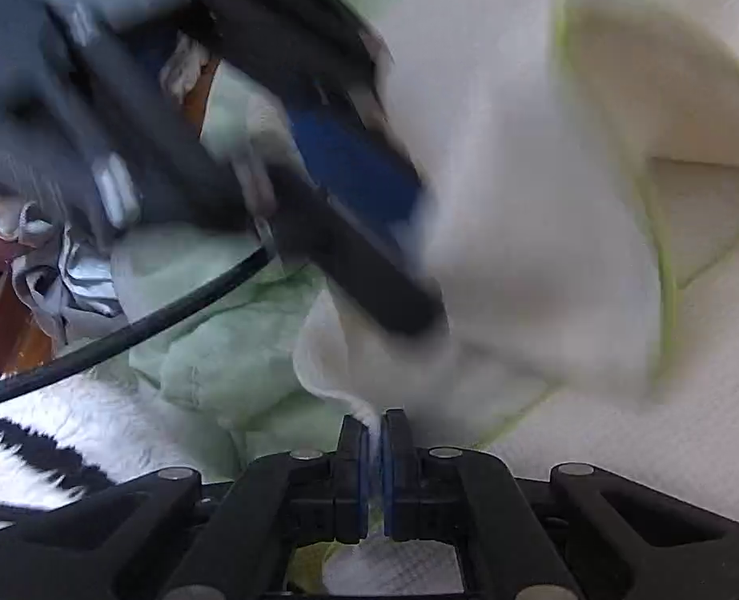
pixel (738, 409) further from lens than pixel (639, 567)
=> Yes
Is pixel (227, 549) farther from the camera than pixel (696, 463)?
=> No
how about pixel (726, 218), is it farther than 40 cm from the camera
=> No
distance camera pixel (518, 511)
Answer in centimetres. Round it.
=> Approximately 8 cm
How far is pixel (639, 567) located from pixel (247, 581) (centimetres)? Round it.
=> Approximately 5 cm
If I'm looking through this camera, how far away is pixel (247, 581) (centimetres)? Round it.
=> Approximately 6 cm
